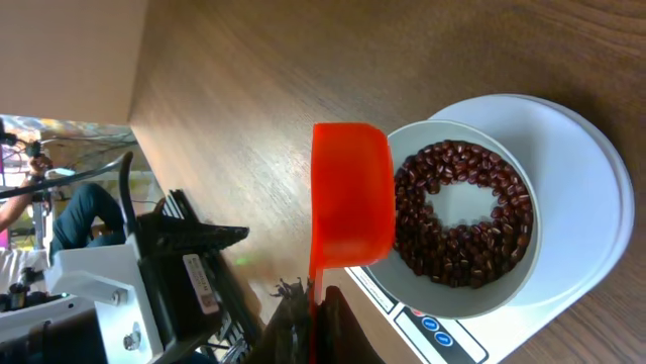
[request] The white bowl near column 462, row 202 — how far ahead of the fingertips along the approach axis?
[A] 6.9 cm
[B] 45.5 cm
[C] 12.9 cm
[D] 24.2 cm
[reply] [C] 12.9 cm
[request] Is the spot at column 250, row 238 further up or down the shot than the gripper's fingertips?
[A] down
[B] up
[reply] [B] up
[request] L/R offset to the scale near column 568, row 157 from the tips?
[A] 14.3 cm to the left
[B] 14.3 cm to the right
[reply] [B] 14.3 cm to the right
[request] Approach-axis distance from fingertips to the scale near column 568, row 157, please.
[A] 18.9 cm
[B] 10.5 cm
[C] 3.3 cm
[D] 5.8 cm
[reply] [B] 10.5 cm
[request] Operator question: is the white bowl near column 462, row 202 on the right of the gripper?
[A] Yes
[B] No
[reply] [A] Yes
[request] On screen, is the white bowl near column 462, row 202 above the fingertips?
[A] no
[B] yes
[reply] [B] yes
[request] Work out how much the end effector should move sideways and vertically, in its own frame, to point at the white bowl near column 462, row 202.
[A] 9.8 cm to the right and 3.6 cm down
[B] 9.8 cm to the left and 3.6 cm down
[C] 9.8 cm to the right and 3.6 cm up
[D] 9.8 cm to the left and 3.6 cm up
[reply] [A] 9.8 cm to the right and 3.6 cm down
